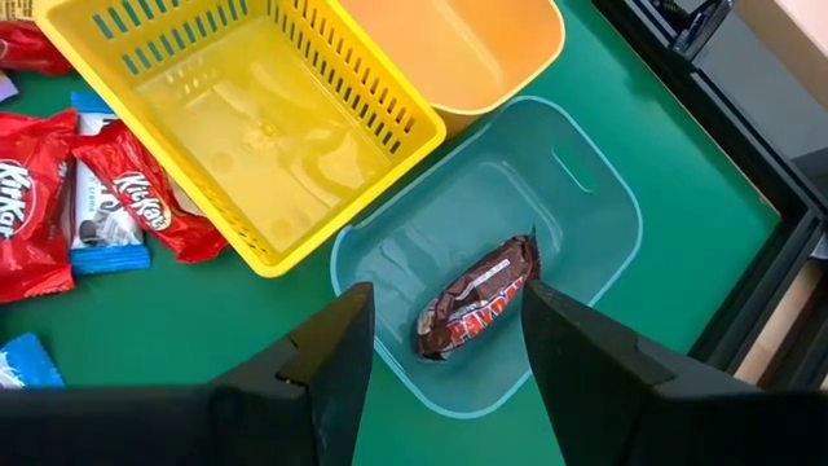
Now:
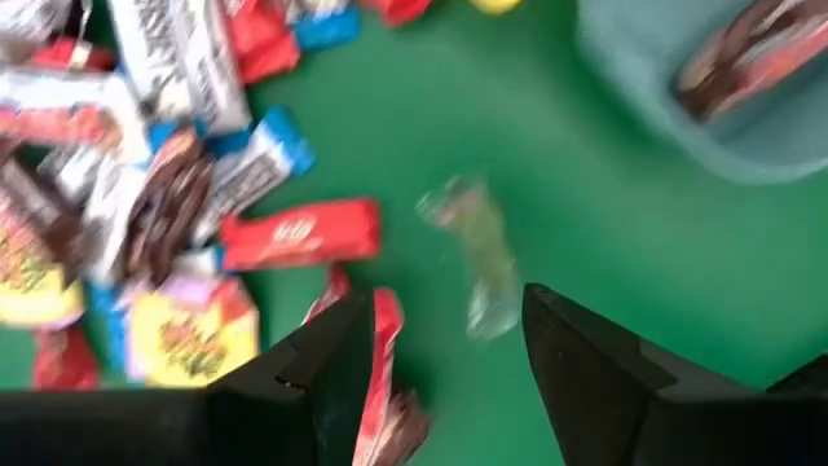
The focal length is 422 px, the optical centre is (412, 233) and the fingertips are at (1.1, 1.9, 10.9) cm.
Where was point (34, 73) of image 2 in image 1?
out of view
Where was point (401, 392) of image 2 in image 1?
out of view
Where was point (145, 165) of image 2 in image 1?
out of view
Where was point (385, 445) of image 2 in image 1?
out of view
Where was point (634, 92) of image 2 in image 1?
[379, 348]
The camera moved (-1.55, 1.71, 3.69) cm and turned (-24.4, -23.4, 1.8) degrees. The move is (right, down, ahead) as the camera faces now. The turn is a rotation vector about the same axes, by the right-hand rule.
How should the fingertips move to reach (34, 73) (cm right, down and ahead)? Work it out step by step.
Match in image 1: out of view, so can't triangulate
Depth by eye ≈ 20.1 cm
Right of the camera ≈ -18.2 cm
Down from the camera ≈ -7.7 cm
From the fingertips = (right, down, depth) − fingertips = (-18.2, -7.7, 20.1) − (1.1, 1.9, 10.9) = (-19.3, -9.6, 9.2) cm
Between the fingers? no
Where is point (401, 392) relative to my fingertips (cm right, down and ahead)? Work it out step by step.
Match in image 1: out of view, so can't triangulate
Depth by eye ≈ 22.6 cm
Right of the camera = (x − centre x) × depth ÷ focal length = (401 − 412) × 22.6 ÷ 422 = -0.6 cm
Down from the camera = (y − centre y) × depth ÷ focal length = (392 − 233) × 22.6 ÷ 422 = 8.5 cm
From the fingertips = (right, down, depth) − fingertips = (-0.6, 8.5, 22.6) − (1.1, 1.9, 10.9) = (-1.7, 6.6, 11.7) cm
Between the fingers? no
